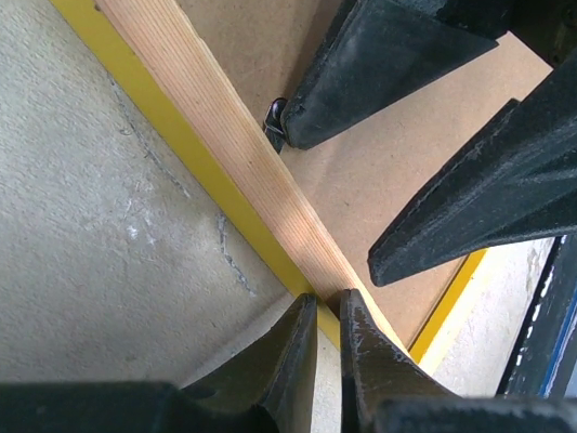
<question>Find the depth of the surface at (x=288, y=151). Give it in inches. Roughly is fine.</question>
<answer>6</answer>
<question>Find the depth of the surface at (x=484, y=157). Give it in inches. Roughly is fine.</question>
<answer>3</answer>
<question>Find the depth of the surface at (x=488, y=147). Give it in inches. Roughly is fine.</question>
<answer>3</answer>
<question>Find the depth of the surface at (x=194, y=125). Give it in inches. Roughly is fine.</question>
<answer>4</answer>
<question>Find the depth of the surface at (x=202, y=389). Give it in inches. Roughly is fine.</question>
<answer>3</answer>
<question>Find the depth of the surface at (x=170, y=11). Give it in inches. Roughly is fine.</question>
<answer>4</answer>
